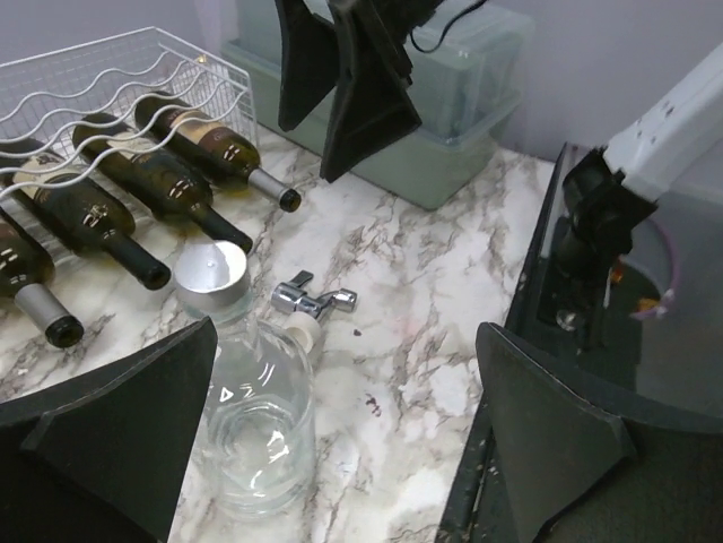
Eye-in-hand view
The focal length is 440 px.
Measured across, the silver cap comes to 30 millimeters.
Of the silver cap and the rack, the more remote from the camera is the rack.
